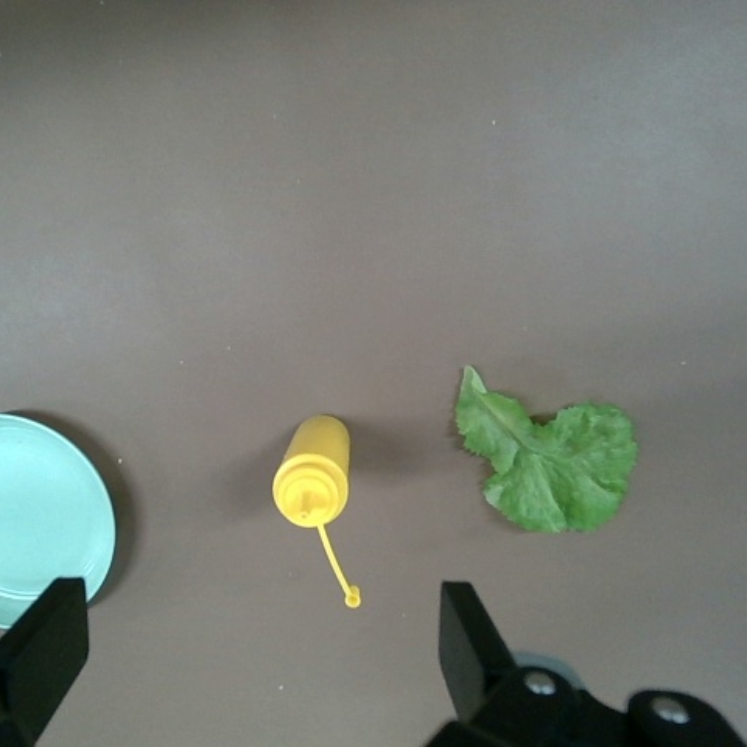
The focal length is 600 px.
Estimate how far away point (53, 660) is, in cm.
13.0
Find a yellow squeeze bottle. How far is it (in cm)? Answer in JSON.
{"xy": [310, 481], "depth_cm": 36.7}
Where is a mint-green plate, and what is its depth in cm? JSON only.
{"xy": [2, 506], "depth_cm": 54.4}
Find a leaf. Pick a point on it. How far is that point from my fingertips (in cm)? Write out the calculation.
Where the fingertips would meet: at (269, 595), depth ≈ 16.4 cm
Leaf: at (562, 470), depth ≈ 49.4 cm
Ahead = object depth - fingertip depth = 49.4 - 16.4 = 33.0 cm
Right of the fingertips ≈ 22.0 cm
Down from the fingertips ≈ 1.8 cm
Total distance = √(ahead² + right² + down²) = √(33.0² + 22.0² + 1.8²) = 39.7 cm
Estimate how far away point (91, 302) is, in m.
0.52
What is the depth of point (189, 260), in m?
0.50
